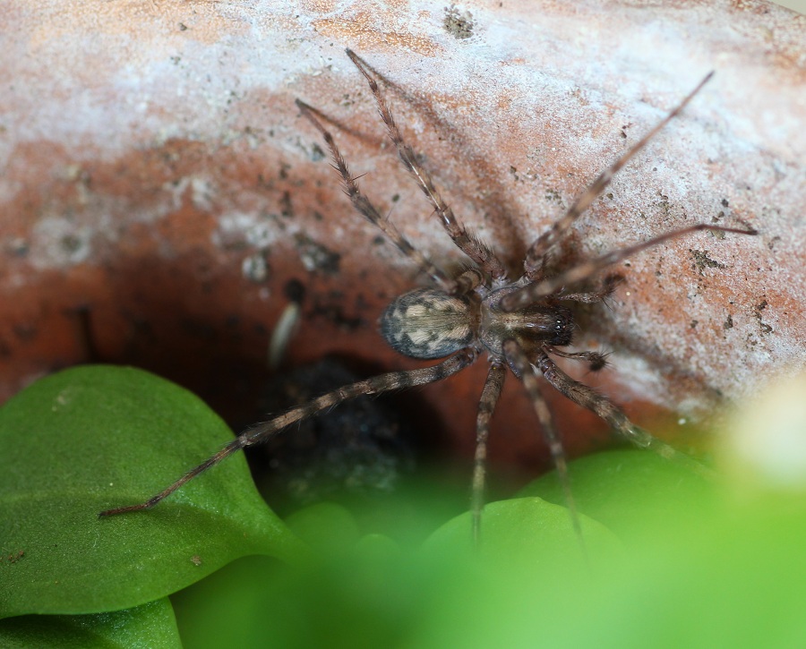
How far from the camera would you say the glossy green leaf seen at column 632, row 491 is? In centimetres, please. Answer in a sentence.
The depth at the glossy green leaf seen at column 632, row 491 is 5.8 cm.
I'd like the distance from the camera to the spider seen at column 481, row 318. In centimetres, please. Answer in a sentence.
In camera coordinates, the spider seen at column 481, row 318 has a depth of 7.1 cm.
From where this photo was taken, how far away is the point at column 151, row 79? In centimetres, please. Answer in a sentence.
The range from the camera to the point at column 151, row 79 is 6.2 cm.
